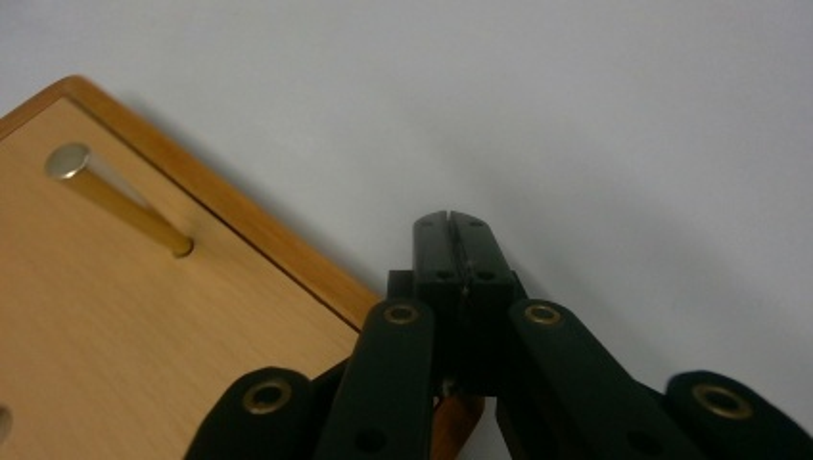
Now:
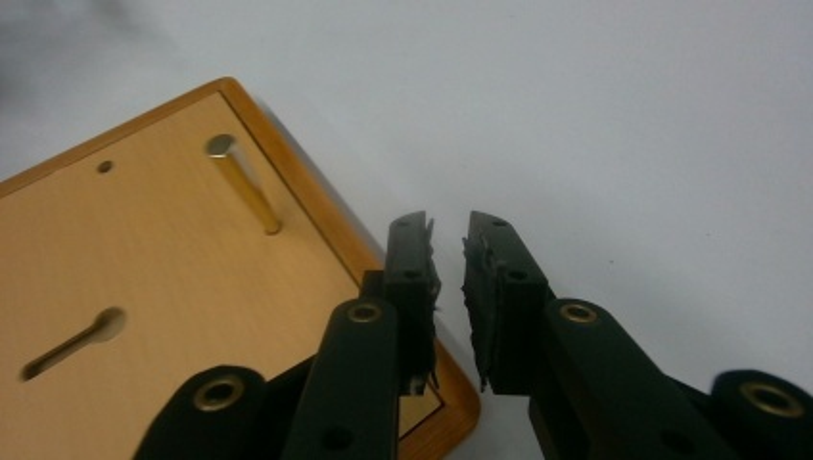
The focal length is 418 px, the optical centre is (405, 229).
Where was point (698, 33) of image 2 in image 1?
[685, 22]
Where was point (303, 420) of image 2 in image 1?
on the gripper
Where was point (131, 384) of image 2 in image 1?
out of view
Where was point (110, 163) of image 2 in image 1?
out of view
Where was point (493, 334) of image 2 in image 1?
on the gripper
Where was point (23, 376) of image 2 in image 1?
out of view
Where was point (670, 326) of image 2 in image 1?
hidden
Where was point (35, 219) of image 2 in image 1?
out of view
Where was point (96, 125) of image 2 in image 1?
out of view
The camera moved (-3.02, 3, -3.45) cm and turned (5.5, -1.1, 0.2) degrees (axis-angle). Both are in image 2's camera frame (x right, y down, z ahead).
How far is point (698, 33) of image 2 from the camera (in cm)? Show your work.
Match in image 1: (685, 22)
Lens distortion: small
Without the rotation = (685, 22) rotated by (-5.5, 1.1, -0.2) degrees = (684, 67)
Parallax in y = 67 - 33 = 34 px
Pixels from centre = 67 - 229 = -162 px
Depth = (focal length * move down - pixels from centre * move ahead) / parallax = (418 * 3 - (-162) * (-3.45)) / 34 = (1254 - 558.9) / 34 = 695.1 / 34 = 20.4 cm
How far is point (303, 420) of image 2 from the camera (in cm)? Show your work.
Match in image 1: it moves with the camera, so can't triangulate
Depth by eye: about 5.1 cm
